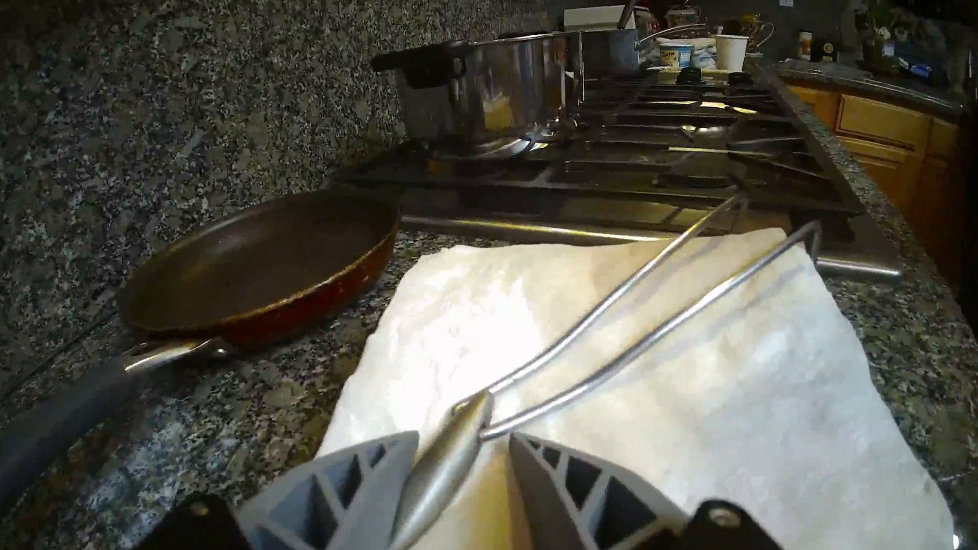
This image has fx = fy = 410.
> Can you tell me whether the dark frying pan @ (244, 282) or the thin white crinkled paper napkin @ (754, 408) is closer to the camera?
thin white crinkled paper napkin
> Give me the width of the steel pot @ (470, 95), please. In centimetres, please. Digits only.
9.9
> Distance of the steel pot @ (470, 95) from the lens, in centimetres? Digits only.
35.2
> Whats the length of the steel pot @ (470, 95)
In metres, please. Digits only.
0.159
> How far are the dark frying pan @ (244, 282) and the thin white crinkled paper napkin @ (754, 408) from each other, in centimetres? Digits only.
32.4
